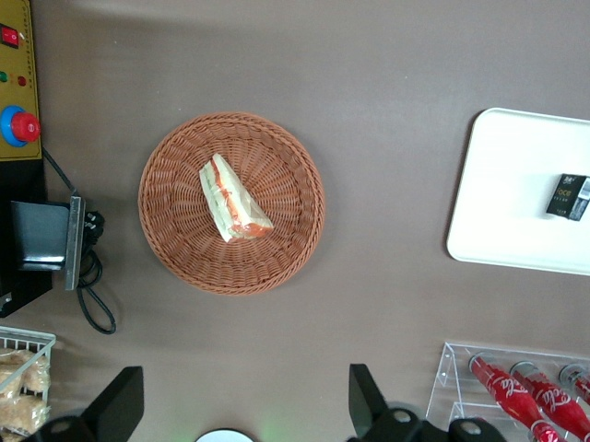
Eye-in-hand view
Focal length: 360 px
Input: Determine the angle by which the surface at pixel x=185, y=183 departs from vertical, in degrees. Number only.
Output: 86
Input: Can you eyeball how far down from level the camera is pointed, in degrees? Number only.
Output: 78
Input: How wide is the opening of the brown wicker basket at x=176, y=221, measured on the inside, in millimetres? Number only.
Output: 275
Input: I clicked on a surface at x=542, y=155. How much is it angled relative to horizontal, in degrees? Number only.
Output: 0
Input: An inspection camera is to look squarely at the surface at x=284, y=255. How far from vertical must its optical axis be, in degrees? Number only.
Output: 49
